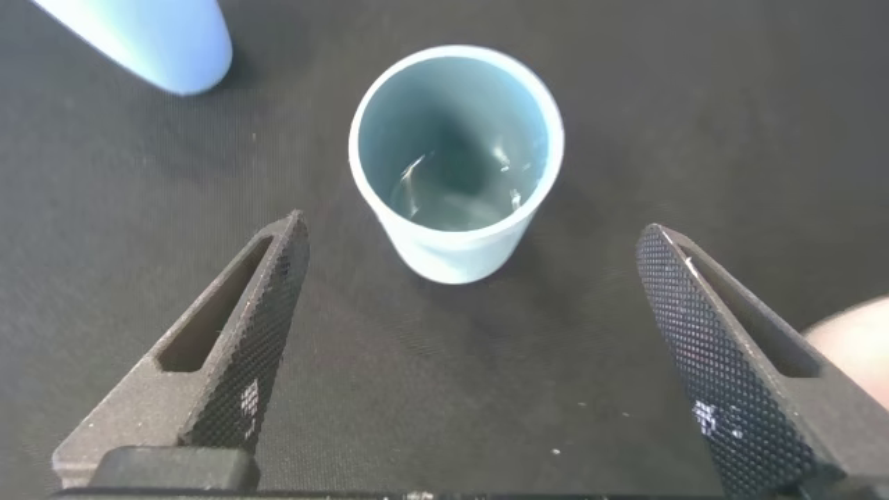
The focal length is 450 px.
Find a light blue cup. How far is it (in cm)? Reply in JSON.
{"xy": [454, 134], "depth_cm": 21.2}
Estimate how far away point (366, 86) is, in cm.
27.2
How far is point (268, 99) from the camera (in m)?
0.272
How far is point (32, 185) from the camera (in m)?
0.263
